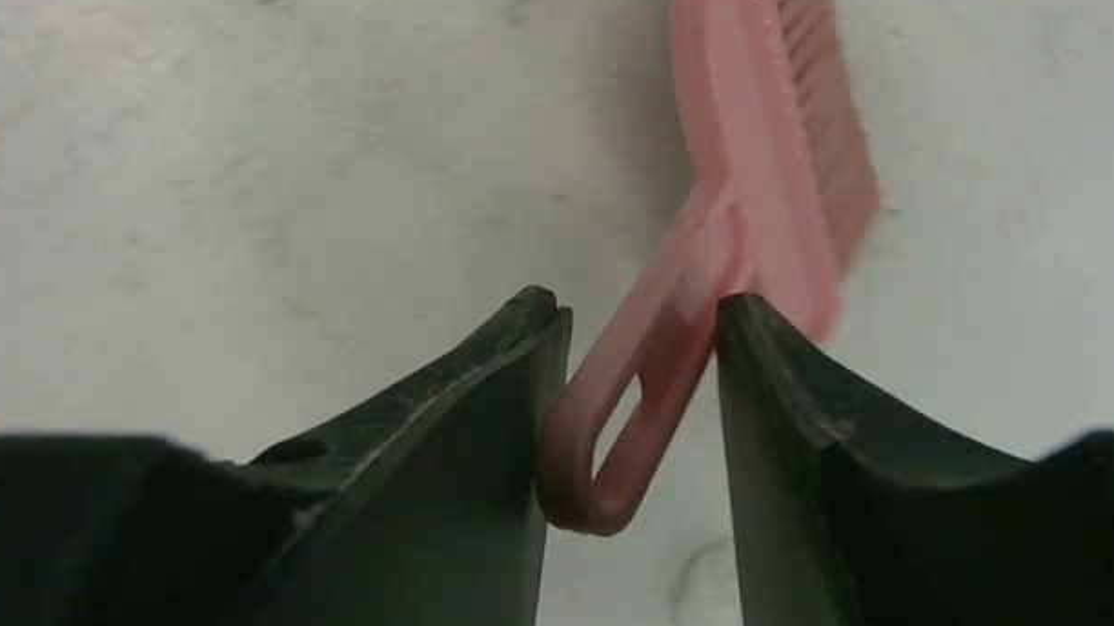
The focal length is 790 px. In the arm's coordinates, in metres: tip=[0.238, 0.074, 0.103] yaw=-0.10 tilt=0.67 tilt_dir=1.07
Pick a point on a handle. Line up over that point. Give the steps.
Handle: pixel (652, 346)
Where the gripper would land: (638, 304)
Offset right in the image: about -0.003 m
Offset up in the image: about 0.001 m
Image right, in the arm's axes = (cos(yaw), sin(yaw)) = (cos(-0.10), sin(-0.10)) = (0.995, -0.100)
Image up, in the arm's axes = (-sin(yaw), cos(yaw)) = (0.100, 0.995)
Move = offset right * image right + offset up * image up = -0.003 * (0.995, -0.100) + 0.001 * (0.100, 0.995) = (-0.003, 0.001) m
Target = tip + move = (0.238, 0.074) + (-0.003, 0.001) = (0.235, 0.075) m
Length of the move = sqrt((-0.003)^2 + 0.001^2) = 0.003 m
Lined up before the move (within 0.02 m)? 0.003 < 0.02, so yes
